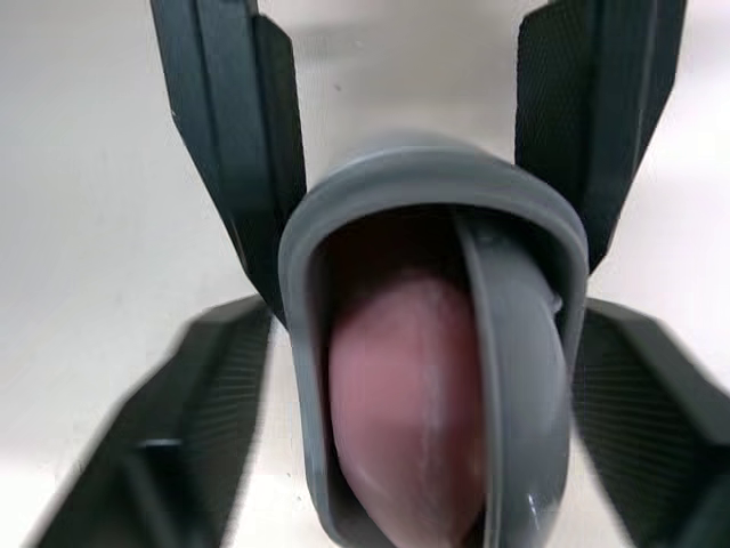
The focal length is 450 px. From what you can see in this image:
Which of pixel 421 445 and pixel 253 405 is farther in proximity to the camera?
pixel 253 405

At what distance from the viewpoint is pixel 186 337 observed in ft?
0.23

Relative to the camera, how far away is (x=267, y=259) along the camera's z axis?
0.07 m

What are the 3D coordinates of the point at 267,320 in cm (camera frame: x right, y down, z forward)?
(-1.9, 0.8, 8.5)

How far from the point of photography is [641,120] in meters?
0.06

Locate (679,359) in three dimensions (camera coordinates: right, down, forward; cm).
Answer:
(4.5, 1.2, 6.4)

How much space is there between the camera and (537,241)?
0.206ft

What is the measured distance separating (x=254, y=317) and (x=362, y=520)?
0.124 ft

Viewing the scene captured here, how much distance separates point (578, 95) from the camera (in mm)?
62

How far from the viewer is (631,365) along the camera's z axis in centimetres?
6.6

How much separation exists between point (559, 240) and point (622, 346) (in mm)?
21

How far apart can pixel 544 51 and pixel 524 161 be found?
17 mm

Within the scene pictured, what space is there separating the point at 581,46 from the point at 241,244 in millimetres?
56

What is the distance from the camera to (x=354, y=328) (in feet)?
0.20

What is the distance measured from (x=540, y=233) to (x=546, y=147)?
0.051 feet

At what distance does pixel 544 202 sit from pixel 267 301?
44 millimetres

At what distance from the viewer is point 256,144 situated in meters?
0.06

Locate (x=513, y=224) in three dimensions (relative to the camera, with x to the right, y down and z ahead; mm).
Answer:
(20, -7, 62)

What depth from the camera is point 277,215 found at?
0.07m
